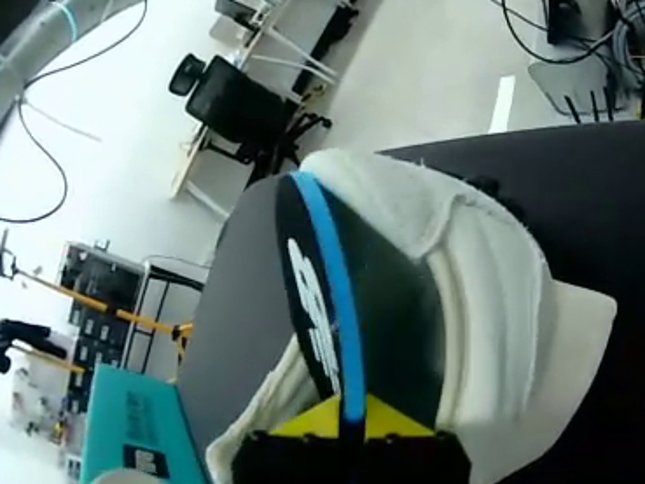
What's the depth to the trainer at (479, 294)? 3.3 in
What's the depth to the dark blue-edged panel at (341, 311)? 3.5 in
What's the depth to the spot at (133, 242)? 110.8 in
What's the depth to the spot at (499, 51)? 54.3 in
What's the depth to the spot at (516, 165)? 7.3 in
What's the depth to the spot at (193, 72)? 79.4 in
